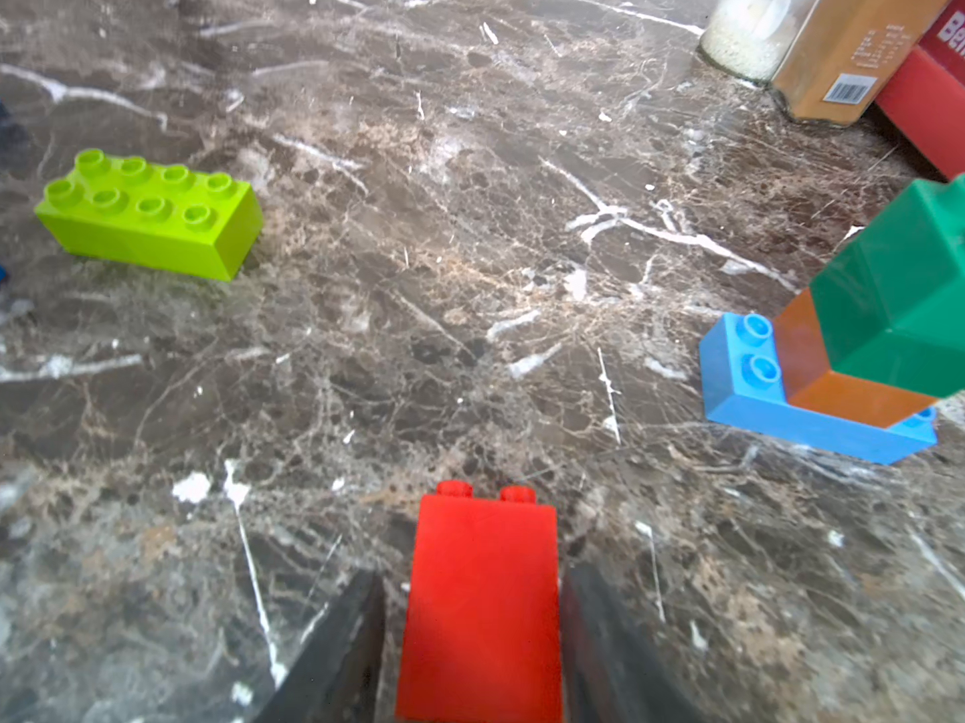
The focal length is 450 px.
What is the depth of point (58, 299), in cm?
15.9
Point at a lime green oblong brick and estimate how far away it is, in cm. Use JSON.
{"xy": [136, 211], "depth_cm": 15.4}
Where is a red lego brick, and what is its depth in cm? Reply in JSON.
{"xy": [479, 648], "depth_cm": 9.0}
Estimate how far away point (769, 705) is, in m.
0.115
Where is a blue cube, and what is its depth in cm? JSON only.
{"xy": [742, 383], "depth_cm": 14.6}
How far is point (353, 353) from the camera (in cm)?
15.9
